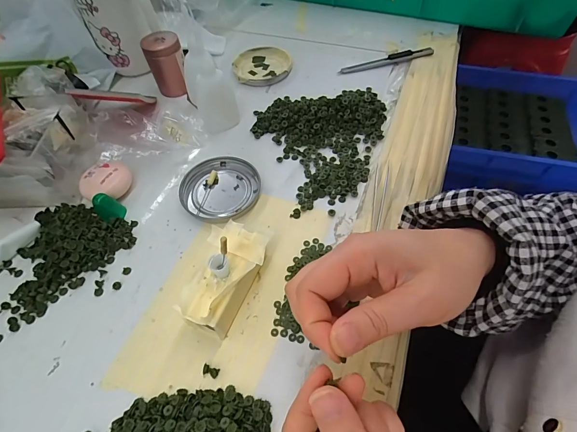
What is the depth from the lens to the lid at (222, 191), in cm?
32.9
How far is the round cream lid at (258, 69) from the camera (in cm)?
45.0
